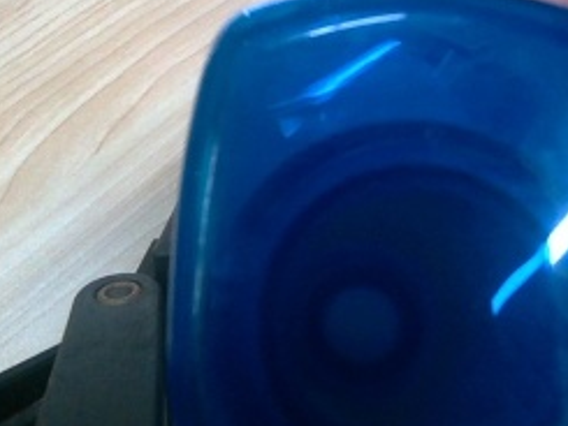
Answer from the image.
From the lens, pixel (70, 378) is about 5.9 cm away.
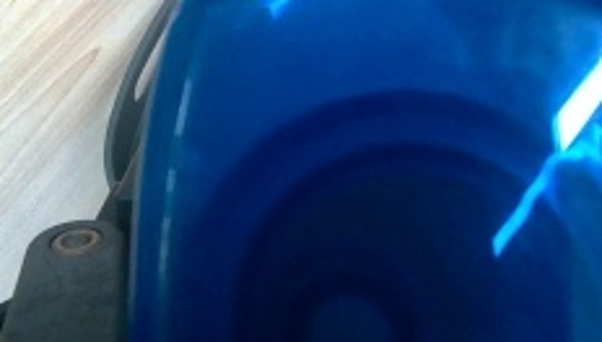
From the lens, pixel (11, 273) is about 22.9 cm away.
